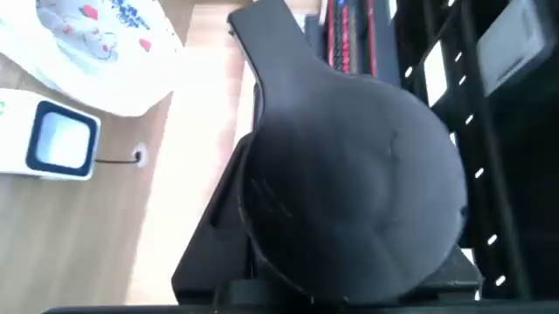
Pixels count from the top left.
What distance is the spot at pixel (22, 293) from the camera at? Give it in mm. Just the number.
382
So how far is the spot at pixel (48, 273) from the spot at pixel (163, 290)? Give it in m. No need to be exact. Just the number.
0.20
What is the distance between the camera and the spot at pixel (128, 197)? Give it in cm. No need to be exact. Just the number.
60
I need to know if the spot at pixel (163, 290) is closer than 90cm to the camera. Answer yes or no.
yes
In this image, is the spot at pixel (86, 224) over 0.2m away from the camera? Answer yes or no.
yes
